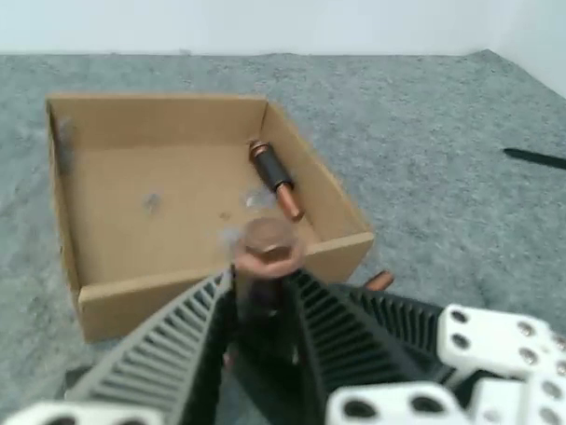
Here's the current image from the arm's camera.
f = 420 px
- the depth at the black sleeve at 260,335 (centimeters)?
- The camera is 12.9 cm from the black sleeve at 260,335.
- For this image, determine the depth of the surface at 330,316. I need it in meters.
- 0.097 m from the camera.
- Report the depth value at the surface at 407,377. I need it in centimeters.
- Estimated at 7.7 cm.
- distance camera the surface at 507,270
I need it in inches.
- Roughly 13.1 in from the viewpoint.
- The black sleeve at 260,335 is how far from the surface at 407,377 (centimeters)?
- They're about 6.0 cm apart.
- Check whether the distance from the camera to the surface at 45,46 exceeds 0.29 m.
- yes
